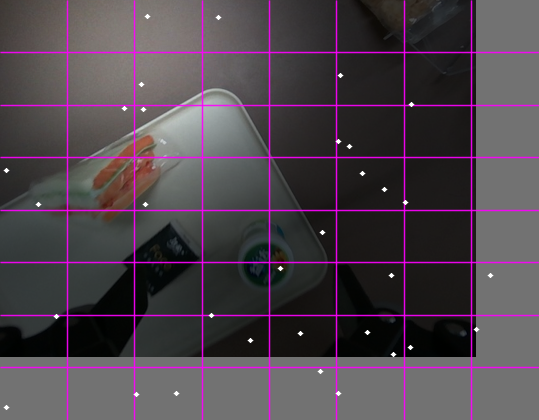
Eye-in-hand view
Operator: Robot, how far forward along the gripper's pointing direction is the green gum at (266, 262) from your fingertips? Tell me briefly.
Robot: Approx. 0.142 meters.
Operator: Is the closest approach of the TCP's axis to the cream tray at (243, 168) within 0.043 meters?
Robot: Yep
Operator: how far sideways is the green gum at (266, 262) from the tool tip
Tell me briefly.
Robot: For the green gum at (266, 262): 0.013 meters to the right.
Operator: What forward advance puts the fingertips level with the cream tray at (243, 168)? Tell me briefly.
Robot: Approximately 0.229 meters.
